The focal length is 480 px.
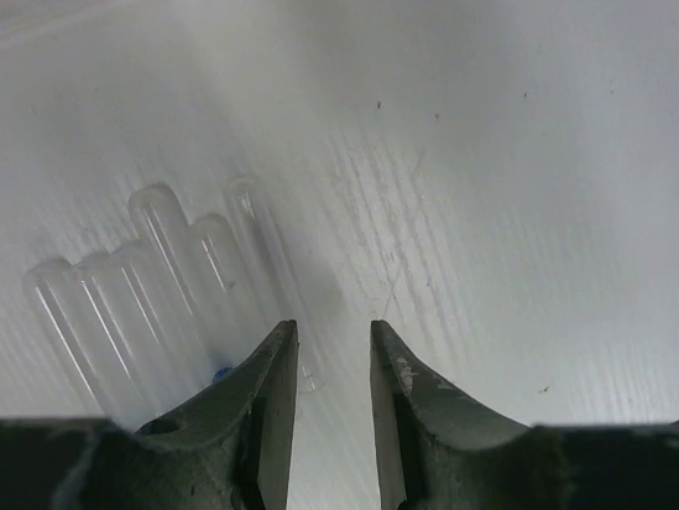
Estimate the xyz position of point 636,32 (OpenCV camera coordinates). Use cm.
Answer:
(10.6, -7.9, 17.2)

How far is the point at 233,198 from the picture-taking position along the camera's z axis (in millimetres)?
160

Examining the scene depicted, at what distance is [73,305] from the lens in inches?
6.18

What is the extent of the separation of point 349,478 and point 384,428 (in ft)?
0.32

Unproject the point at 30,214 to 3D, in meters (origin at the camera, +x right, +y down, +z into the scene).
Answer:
(-0.097, -0.013, 0.150)

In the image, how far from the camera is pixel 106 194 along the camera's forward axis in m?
0.15

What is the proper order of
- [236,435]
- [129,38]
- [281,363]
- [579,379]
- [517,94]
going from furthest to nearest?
[579,379]
[517,94]
[129,38]
[281,363]
[236,435]

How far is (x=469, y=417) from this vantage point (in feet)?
0.25

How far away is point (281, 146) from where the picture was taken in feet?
0.52

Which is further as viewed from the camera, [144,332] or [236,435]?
[144,332]

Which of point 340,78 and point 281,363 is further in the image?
point 340,78

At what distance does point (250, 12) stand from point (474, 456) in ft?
0.48

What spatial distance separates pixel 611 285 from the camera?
0.625ft

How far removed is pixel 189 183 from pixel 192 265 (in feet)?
0.09

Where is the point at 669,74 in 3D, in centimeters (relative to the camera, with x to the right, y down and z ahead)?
(12.2, -6.6, 17.8)

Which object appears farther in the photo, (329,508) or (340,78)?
(329,508)

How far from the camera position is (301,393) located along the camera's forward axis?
0.18m

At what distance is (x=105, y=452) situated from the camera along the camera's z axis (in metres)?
0.03

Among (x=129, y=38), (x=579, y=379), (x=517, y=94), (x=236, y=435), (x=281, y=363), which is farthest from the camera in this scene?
(x=579, y=379)

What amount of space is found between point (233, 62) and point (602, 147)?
13.5cm

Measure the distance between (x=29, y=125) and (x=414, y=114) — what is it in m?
0.12

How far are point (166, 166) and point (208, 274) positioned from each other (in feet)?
0.12

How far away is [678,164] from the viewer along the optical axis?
0.18 meters
